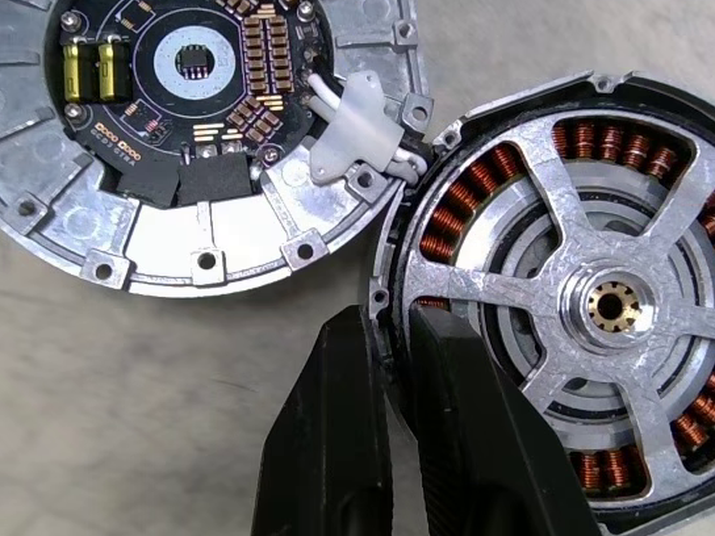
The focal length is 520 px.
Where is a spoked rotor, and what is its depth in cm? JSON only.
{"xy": [609, 305], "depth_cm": 10.0}
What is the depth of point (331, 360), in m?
0.076
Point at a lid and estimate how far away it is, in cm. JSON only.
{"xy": [176, 111], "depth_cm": 10.3}
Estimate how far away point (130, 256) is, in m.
0.094
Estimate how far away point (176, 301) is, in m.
0.110
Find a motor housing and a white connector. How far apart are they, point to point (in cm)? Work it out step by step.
Motor housing: at (572, 305), depth ≈ 9.8 cm
White connector: at (360, 129), depth ≈ 9.8 cm
Offset across the image ≈ 5.2 cm
Depth offset = 9.8 − 9.8 = 0.0 cm
Straight-line distance = √(offset across the image² + depth offset²) = √(5.2² + 0.0²) = 5.2 cm
